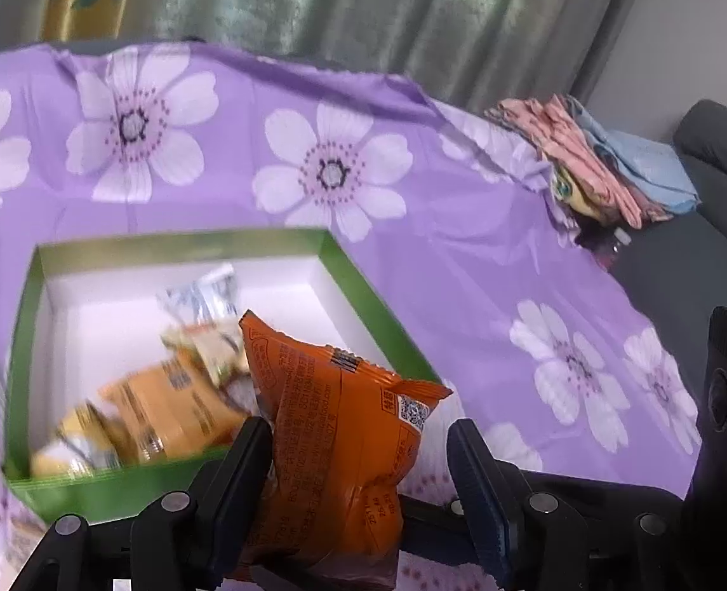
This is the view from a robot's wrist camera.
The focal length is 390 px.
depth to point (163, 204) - 45.8 centimetres
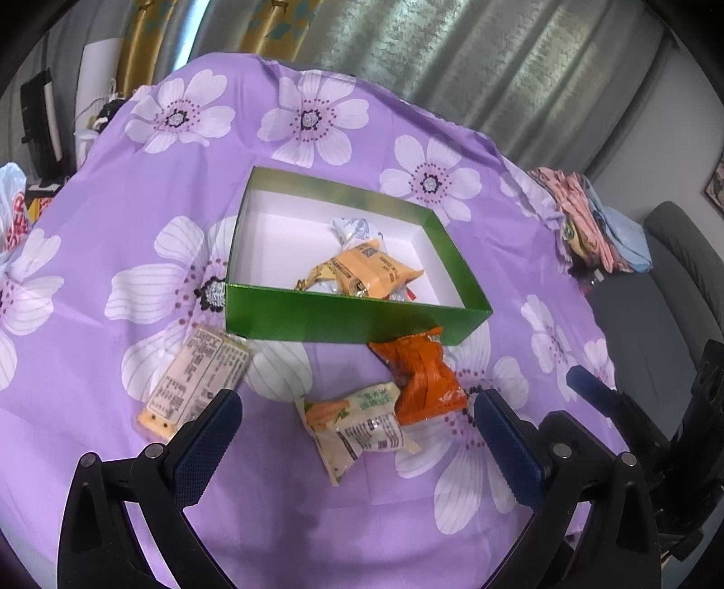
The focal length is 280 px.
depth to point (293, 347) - 24.9 centimetres
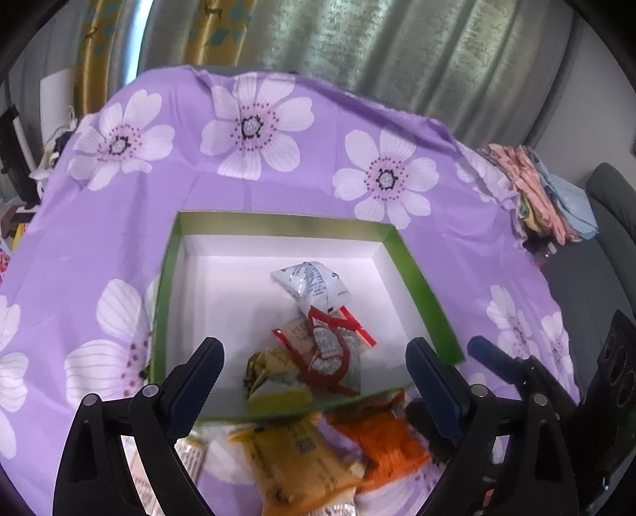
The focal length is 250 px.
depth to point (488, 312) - 36.1 centimetres
